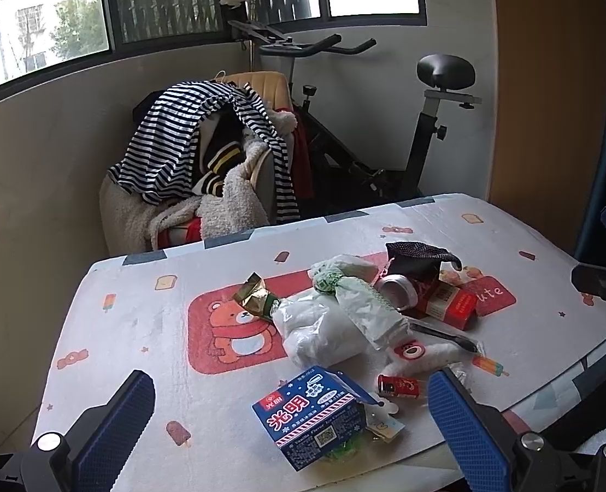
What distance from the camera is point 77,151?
2.972 feet

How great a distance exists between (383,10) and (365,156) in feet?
2.417

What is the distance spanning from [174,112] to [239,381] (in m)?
0.822

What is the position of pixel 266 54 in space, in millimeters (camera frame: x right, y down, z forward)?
(-115, -653, 1004)

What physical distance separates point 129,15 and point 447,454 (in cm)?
171.3

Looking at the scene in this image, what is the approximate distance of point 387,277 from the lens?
45.4 cm

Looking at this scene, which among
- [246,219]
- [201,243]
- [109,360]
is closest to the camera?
[109,360]

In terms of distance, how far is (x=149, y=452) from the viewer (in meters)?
0.299

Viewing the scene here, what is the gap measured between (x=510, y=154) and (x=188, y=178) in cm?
88.2

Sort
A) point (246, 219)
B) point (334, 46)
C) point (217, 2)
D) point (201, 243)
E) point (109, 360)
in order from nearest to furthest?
point (109, 360)
point (201, 243)
point (246, 219)
point (334, 46)
point (217, 2)

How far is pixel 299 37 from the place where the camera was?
1.366 meters

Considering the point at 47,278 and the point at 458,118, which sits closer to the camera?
the point at 47,278

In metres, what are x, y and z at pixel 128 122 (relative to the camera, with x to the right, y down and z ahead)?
(-0.628, -0.467, 1.052)

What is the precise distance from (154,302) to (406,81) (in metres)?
1.262

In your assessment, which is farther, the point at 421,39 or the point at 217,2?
the point at 217,2

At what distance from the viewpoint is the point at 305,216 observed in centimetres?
125.1

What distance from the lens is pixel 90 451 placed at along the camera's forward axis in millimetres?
62

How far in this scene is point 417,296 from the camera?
1.425 ft

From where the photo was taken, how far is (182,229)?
2.960 ft

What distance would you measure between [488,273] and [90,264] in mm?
1181

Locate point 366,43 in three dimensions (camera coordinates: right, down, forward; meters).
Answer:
(0.261, -0.819, 1.166)

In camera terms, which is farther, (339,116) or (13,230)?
(339,116)

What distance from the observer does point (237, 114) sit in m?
0.892
